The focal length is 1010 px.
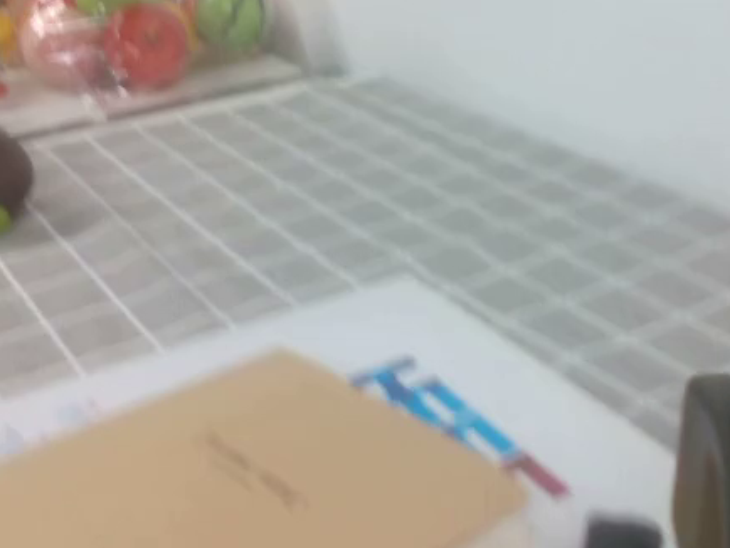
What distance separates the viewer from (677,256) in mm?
589

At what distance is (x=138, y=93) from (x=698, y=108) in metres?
0.508

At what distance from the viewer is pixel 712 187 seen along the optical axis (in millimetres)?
644

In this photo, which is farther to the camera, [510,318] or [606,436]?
[510,318]

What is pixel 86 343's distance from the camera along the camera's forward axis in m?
0.527

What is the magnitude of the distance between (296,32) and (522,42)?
301 mm

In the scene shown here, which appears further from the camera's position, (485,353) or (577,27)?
(577,27)

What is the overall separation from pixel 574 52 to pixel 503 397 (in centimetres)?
34.2

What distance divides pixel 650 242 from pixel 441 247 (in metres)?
0.126

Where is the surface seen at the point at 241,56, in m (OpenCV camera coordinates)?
(-0.121, -0.214, 0.997)

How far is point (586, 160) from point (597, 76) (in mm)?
66

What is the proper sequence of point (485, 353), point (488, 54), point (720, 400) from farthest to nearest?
1. point (488, 54)
2. point (485, 353)
3. point (720, 400)

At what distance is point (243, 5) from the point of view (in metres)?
0.975

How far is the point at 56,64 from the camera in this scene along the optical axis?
90.7 cm

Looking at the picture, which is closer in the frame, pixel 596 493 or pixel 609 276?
pixel 596 493

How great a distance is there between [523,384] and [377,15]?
0.536 meters

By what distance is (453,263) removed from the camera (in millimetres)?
596

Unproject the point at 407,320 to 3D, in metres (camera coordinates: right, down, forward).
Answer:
(0.022, 0.024, 0.530)

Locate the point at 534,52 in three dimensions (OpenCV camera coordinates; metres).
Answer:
(0.126, -0.166, 0.753)

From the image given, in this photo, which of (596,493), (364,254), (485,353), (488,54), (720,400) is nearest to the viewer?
(720,400)

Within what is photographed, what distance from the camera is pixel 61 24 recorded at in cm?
90.1

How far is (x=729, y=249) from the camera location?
1.955 feet

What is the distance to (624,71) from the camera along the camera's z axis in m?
0.677
